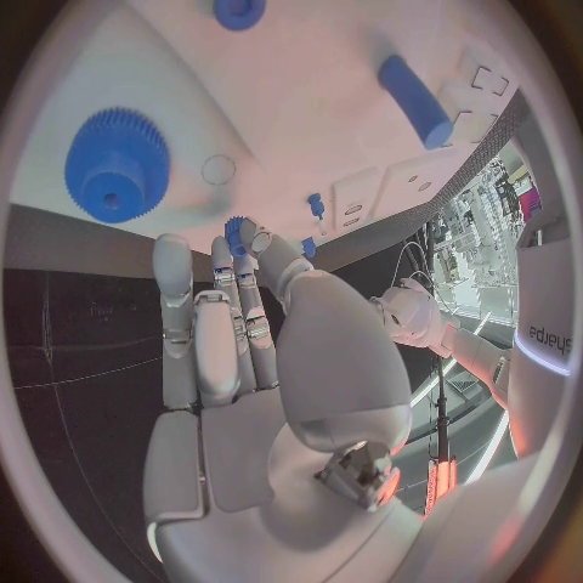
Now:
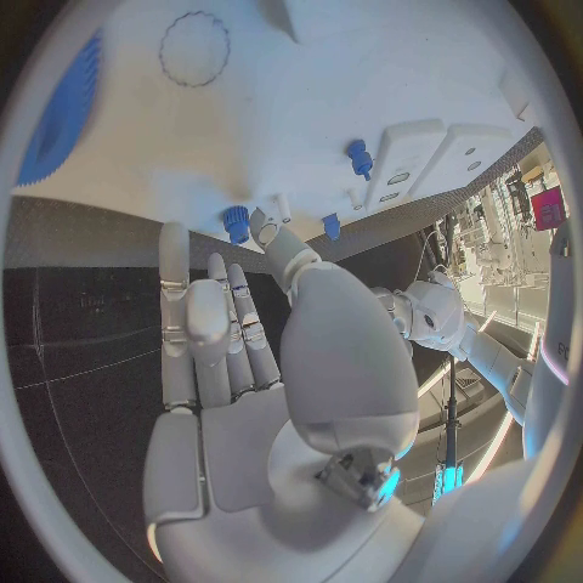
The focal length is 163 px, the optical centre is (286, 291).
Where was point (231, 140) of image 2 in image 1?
[235, 205]
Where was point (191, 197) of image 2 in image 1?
[209, 234]
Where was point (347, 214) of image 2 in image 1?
[319, 238]
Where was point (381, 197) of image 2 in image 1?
[344, 222]
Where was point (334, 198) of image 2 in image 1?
[307, 227]
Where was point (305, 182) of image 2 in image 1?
[283, 221]
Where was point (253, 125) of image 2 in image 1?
[247, 197]
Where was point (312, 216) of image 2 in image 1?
[293, 241]
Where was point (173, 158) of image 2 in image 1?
[202, 214]
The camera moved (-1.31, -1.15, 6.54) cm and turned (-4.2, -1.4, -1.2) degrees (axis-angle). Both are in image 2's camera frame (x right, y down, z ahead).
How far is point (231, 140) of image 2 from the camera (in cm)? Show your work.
In image 1: (235, 205)
Lens distortion: too large to triangulate
Depth ≈ 6.7 cm
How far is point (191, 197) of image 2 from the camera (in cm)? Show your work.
In image 1: (209, 234)
Lens distortion: too large to triangulate
Depth ≈ 9.3 cm
